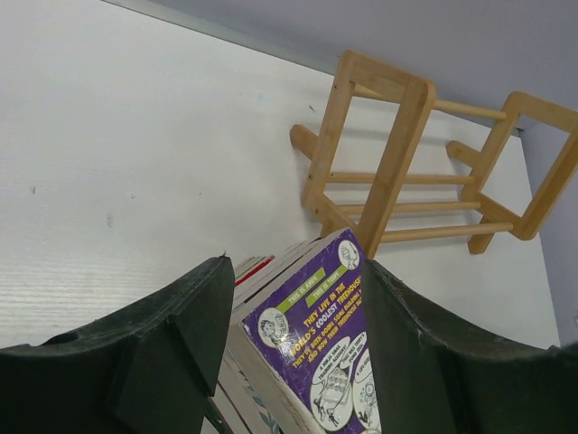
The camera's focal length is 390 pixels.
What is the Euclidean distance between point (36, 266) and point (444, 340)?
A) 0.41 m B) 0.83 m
A) 0.41 m
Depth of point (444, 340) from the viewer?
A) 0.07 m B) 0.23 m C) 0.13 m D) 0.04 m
A) 0.07 m
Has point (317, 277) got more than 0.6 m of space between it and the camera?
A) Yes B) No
B) No
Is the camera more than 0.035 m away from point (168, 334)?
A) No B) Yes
B) Yes
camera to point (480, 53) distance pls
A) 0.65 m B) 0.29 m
A) 0.65 m
